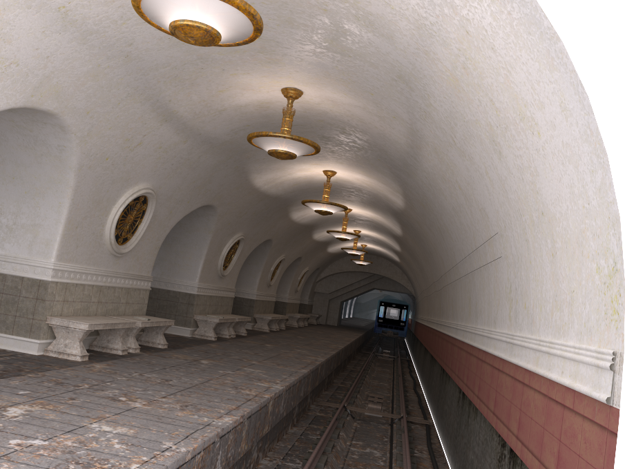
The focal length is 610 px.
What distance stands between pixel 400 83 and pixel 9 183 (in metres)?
5.28

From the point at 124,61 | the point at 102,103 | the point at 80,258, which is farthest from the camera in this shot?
the point at 80,258

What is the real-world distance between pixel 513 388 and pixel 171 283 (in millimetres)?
10010

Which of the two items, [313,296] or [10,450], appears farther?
[313,296]

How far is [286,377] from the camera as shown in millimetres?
9476

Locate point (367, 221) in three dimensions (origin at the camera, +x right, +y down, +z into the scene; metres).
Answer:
(1.76, -0.42, 19.56)

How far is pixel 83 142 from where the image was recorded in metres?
7.53

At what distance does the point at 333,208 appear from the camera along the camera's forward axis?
42.0 ft

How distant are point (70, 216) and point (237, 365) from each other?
367 centimetres

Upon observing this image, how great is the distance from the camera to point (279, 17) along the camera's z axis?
6.21 metres

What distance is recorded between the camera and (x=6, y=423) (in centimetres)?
448

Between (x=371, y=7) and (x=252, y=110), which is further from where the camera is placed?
(x=252, y=110)

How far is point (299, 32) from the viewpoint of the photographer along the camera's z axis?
647cm

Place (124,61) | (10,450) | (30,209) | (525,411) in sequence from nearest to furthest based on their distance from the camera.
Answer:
1. (10,450)
2. (525,411)
3. (124,61)
4. (30,209)

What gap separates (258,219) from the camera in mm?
15864

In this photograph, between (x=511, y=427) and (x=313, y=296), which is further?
(x=313, y=296)

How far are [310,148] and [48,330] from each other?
4.26m

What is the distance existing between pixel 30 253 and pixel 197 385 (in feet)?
9.49

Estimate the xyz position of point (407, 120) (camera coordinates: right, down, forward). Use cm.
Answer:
(114, -137, 740)

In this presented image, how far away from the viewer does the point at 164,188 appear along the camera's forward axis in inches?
404

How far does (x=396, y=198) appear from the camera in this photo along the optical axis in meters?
13.0

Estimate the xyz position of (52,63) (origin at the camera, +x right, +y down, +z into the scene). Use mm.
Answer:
(-2598, -1713, 6108)

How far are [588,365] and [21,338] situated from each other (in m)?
7.03
